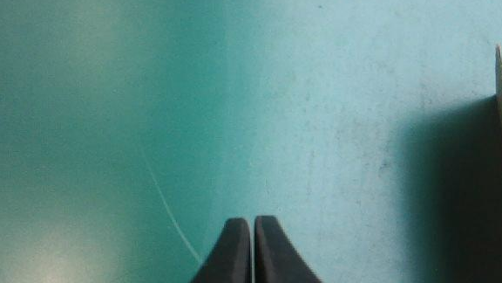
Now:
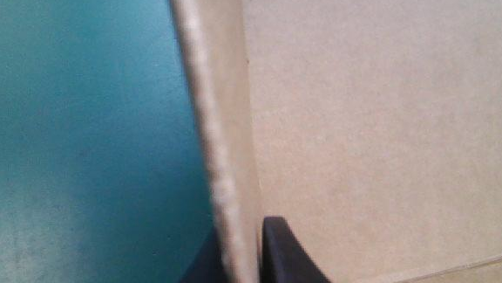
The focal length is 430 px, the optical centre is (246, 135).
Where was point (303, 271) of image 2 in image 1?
on the gripper
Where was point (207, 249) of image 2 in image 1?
on the gripper
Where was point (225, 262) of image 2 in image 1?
on the gripper
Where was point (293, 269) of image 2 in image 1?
on the gripper
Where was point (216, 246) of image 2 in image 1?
on the gripper
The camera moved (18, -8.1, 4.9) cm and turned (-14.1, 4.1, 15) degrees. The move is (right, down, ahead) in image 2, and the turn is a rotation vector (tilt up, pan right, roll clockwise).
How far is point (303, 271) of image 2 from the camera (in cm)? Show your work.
Same point in image 1: it moves with the camera, so can't triangulate
Depth ≈ 8.7 cm
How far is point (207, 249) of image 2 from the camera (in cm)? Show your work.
Same point in image 1: it moves with the camera, so can't triangulate
Depth ≈ 9.8 cm
